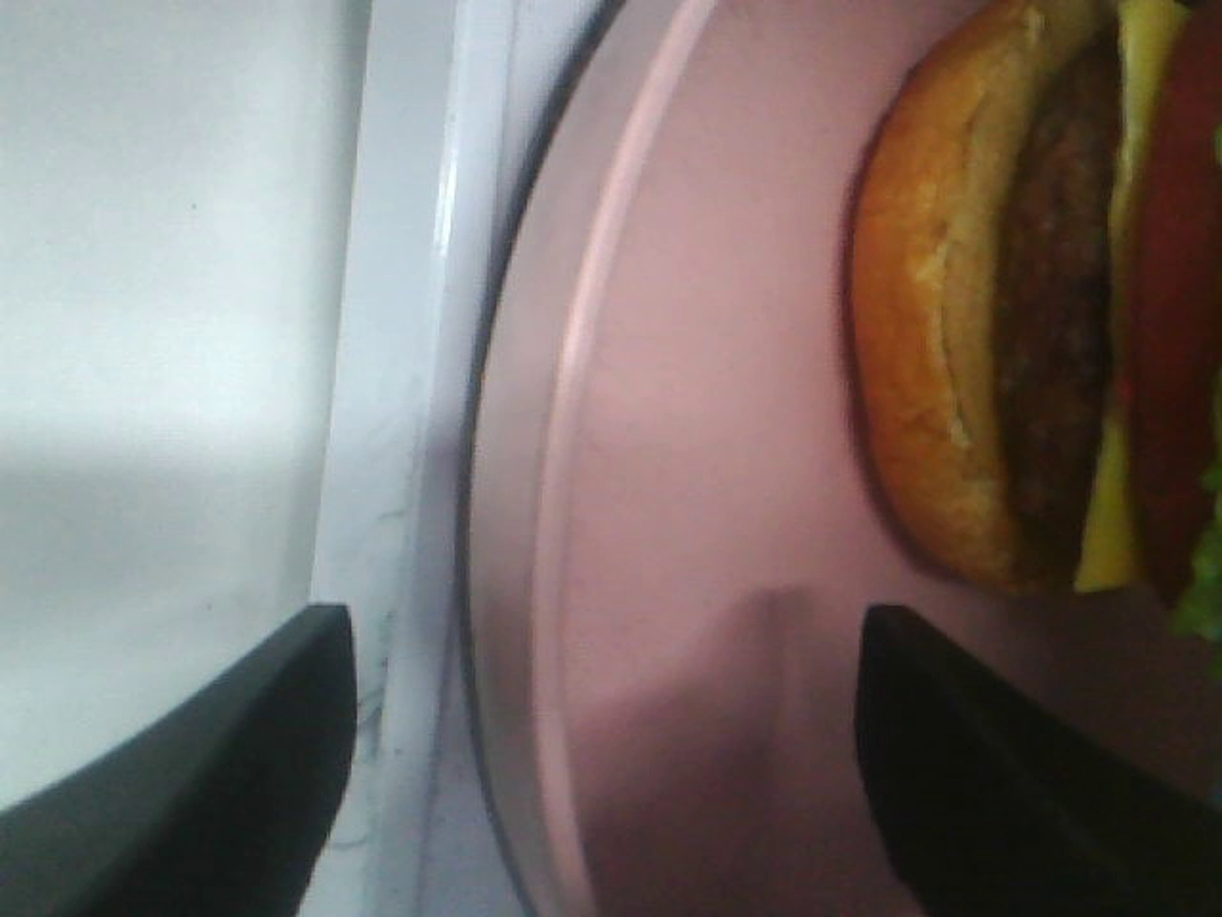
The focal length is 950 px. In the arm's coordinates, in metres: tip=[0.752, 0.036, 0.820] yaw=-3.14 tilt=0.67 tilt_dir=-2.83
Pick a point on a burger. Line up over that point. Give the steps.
Burger: at (1041, 287)
Where the gripper would land: (579, 650)
Offset right in the image: about 0.058 m
Offset up in the image: about 0.048 m
Image right, in the arm's axes = (cos(yaw), sin(yaw)) = (cos(-3.14), sin(-3.14)) = (-1.000, -0.002)
Image up, in the arm's axes = (-sin(yaw), cos(yaw)) = (0.002, -1.000)
Move = offset right * image right + offset up * image up = 0.058 * (-1.000, -0.002) + 0.048 * (0.002, -1.000) = (-0.058, -0.048) m
New position = tip + move = (0.752, 0.036) + (-0.058, -0.048) = (0.694, -0.012) m
Length of the move = sqrt((-0.058)^2 + (-0.048)^2) = 0.075 m
Already lined up (within 0.02 m)? 0.075 >= 0.02, so no
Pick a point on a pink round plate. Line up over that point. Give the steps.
Pink round plate: at (669, 480)
Where the gripper would land: (579, 650)
Offset right in the image: about 0.019 m
Offset up in the image: about 0.020 m
Image right, in the arm's axes = (cos(yaw), sin(yaw)) = (cos(-3.14), sin(-3.14)) = (-1.000, -0.002)
Image up, in the arm's axes = (-sin(yaw), cos(yaw)) = (0.002, -1.000)
Move = offset right * image right + offset up * image up = 0.019 * (-1.000, -0.002) + 0.020 * (0.002, -1.000) = (-0.019, -0.020) m
New position = tip + move = (0.752, 0.036) + (-0.019, -0.020) = (0.733, 0.016) m
Length of the move = sqrt((-0.019)^2 + (-0.020)^2) = 0.028 m
Already lined up (within 0.02 m)? 0.028 >= 0.02, so no
